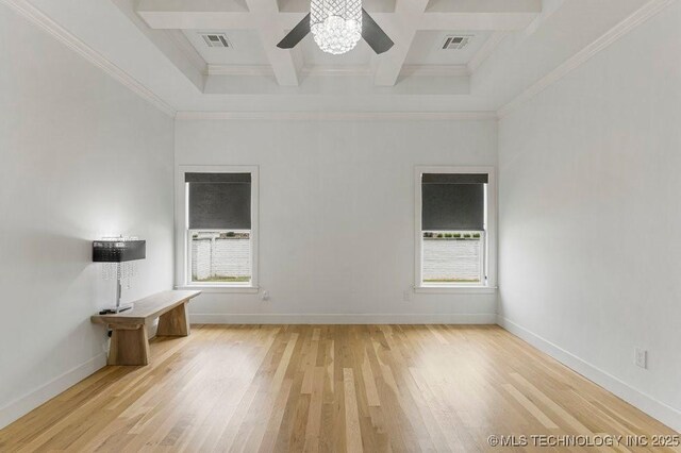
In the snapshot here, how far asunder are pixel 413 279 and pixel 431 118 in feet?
7.57

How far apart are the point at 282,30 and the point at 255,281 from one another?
10.8ft

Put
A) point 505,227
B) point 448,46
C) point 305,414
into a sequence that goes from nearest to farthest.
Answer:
point 305,414
point 448,46
point 505,227

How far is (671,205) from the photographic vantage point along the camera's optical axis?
2674 mm

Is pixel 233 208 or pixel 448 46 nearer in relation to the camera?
pixel 448 46

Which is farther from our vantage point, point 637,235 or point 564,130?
point 564,130

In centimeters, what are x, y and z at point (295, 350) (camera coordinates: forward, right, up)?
(424, -50, -138)

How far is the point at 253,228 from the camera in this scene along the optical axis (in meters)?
5.42

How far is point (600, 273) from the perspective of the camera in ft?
11.1

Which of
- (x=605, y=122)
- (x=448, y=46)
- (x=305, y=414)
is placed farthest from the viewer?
(x=448, y=46)

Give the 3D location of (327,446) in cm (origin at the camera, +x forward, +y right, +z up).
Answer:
(238, -8, -137)

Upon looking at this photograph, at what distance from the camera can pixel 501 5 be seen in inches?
123

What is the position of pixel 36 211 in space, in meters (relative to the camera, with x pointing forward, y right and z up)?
(2.92, -2.33, 0.12)

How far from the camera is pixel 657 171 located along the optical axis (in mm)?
2805

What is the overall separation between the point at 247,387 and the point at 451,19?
3585 millimetres

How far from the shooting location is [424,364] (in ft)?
12.6

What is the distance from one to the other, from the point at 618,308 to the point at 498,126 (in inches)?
124

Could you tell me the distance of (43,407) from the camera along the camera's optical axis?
9.51ft

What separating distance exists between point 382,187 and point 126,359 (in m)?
3.72

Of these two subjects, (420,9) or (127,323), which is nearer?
(420,9)

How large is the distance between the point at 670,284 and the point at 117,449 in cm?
384

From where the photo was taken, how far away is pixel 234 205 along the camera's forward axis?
5.49m

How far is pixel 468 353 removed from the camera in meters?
4.18
